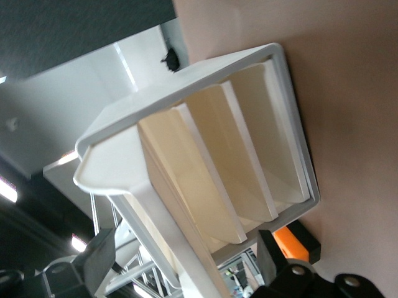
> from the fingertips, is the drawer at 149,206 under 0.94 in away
No.
